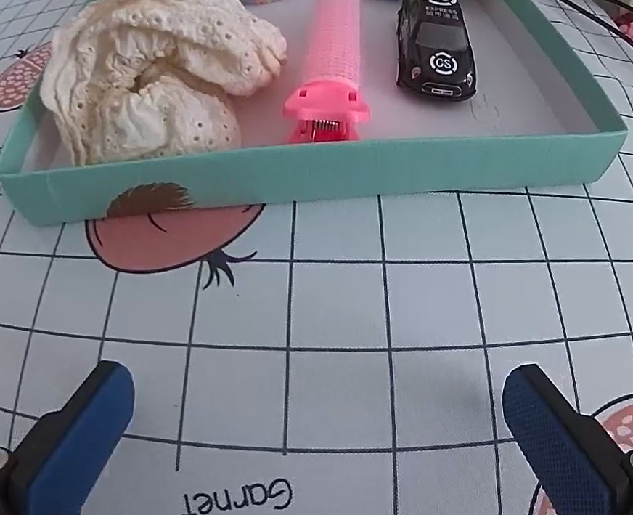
Relative to the camera, point 152,402 sits at a depth of 11.7 centimetres.
Seen from the camera, point 512,86 lies at a depth of 18.3 centimetres.
The distance between the camera and point 303,1 comes out to 22.1 centimetres.
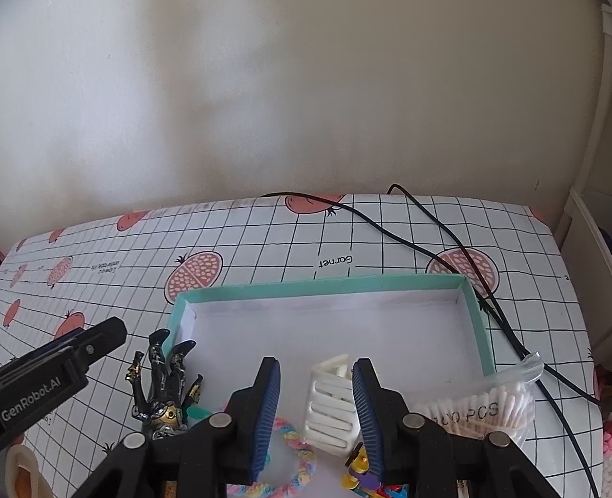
Relative to the camera, point 434,110 sits at a depth of 28.7 centimetres.
Seen from the camera, point 272,225 lies at a depth of 30.7 centimetres.
The distance between the camera and point 196,76 comes out to 30.7 centimetres.
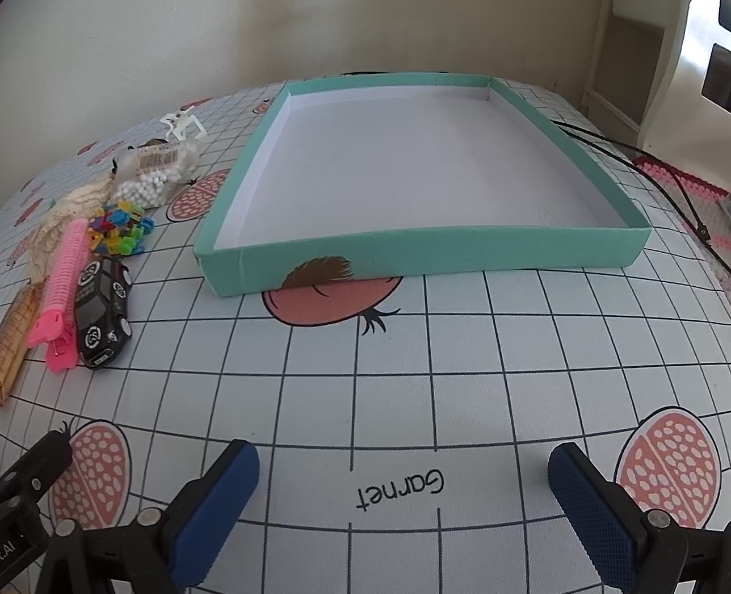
Relative to the camera, point 627,269 sits at a depth of 15.9 centimetres.
Seen from the camera, point 369,568 lies at a depth of 8.4 centimetres.
The distance between the camera and point 247,313 comes out to 15.6 centimetres.
